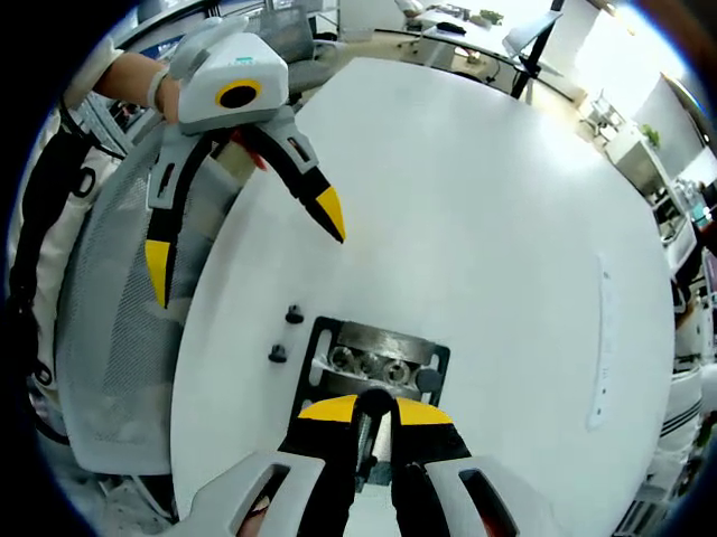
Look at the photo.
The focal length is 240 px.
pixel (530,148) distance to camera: 32.0cm.
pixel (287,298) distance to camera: 22.9cm.
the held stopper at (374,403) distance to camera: 10.4cm.
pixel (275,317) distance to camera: 22.4cm.
